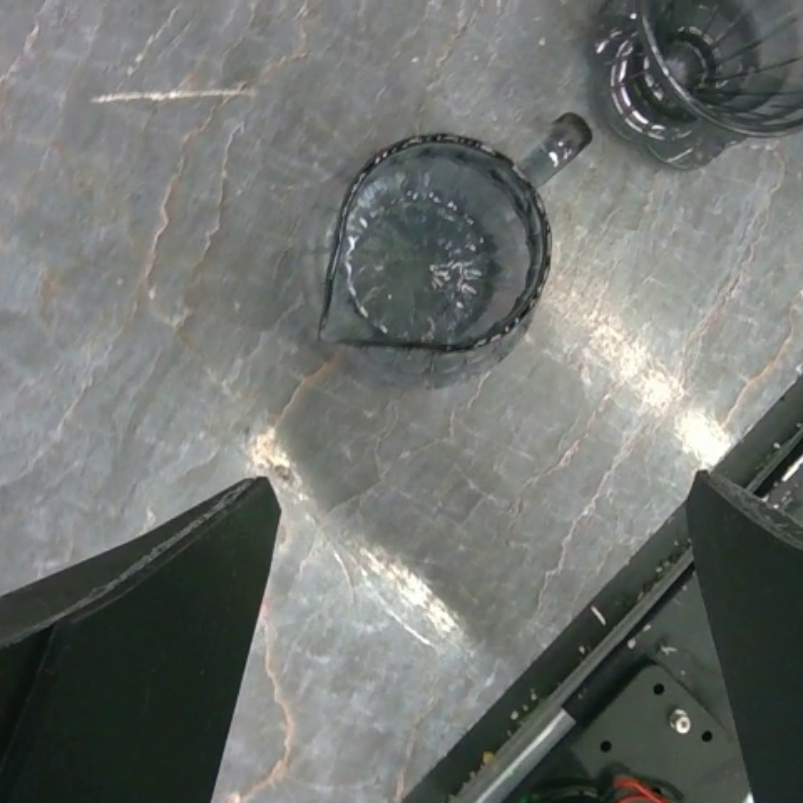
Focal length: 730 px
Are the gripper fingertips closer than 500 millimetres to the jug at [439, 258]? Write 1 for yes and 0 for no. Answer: 1
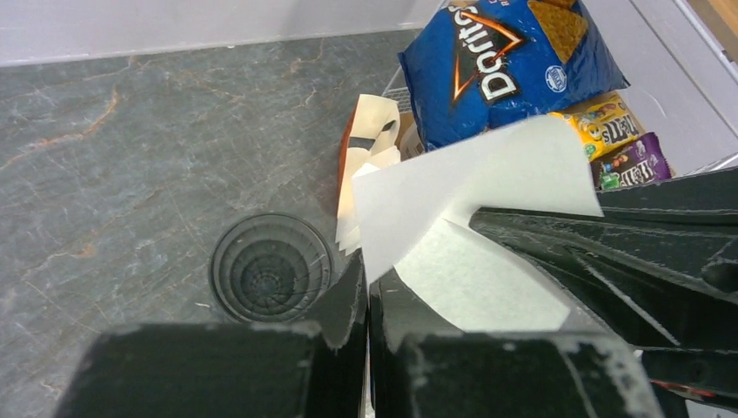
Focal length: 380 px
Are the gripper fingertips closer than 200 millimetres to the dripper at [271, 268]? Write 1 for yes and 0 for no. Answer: 0
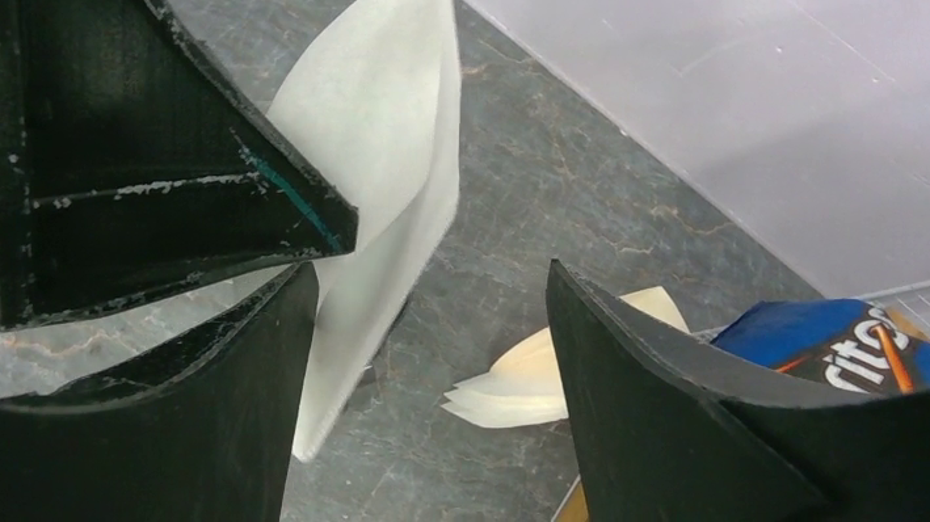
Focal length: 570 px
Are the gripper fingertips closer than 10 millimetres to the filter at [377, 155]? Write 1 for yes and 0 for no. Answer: 0
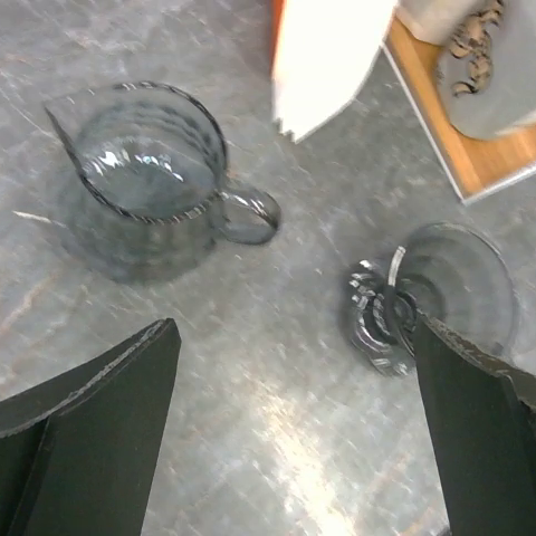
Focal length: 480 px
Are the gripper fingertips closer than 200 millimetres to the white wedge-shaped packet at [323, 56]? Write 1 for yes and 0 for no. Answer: 0
